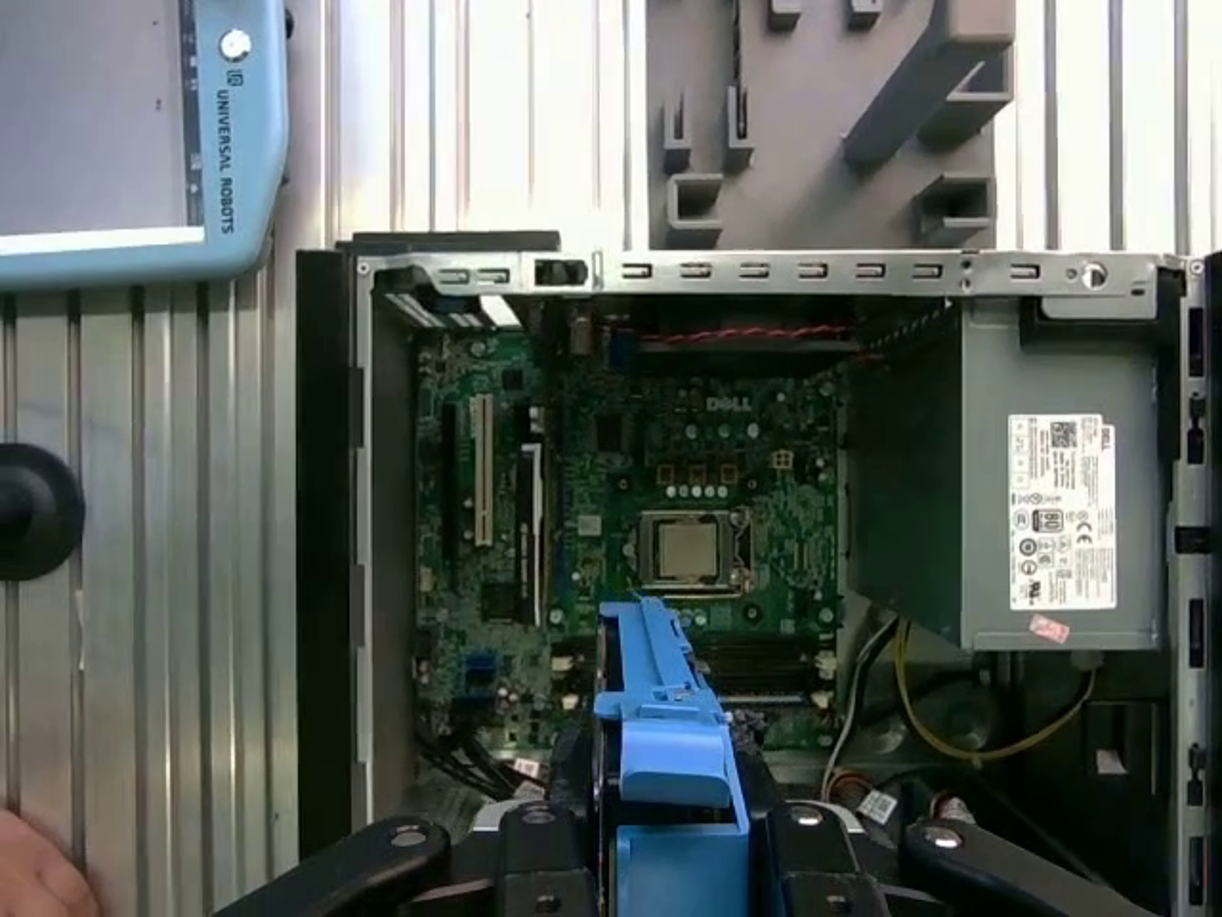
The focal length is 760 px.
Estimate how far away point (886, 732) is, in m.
0.444
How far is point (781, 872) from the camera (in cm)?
9.6
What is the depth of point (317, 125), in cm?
45.4
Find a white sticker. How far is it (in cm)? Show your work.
Pixel: (1062, 453)
Edges: (1062, 415), (1062, 608)
Span in the image = 608 - 415 = 193 px
Actual span ≈ 7.6 cm
Distance from the camera = focal length · actual span / span in the image = 760 · 7.6 / 193 = 29.9 cm
